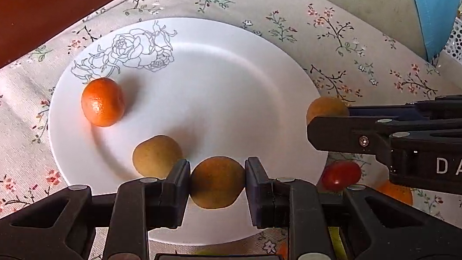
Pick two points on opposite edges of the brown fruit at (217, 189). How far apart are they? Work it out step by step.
Real size ≈ 2.4 cm
Endpoints: (217, 156), (217, 208)
Apparent size = 208 − 156 = 52 px
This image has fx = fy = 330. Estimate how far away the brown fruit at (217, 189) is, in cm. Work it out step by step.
Distance from the camera = focal length × real size ÷ apparent size = 330 × 2.4 ÷ 52 = 15.2 cm
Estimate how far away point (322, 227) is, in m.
0.073
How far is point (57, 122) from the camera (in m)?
0.202
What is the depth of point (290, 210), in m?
0.085
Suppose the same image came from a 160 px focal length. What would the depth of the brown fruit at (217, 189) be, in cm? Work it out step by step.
Distance from the camera = focal length × real size ÷ apparent size = 160 × 2.4 ÷ 52 = 7.4 cm
